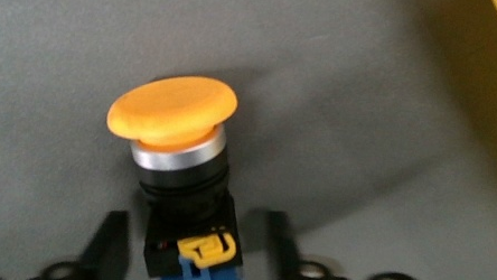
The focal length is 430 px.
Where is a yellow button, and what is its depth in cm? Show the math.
Pixel: (172, 113)
Endpoints: (108, 125), (237, 103)
Size in the image = √((237 - 108)² + (125 - 103)²) = 131 px
Actual size ≈ 3.9 cm
Distance = focal length × actual size / size in the image = 430 × 3.9 / 131 = 12.8 cm
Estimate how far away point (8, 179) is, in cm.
15.4
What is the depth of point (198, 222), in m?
0.129
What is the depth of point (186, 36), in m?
0.143
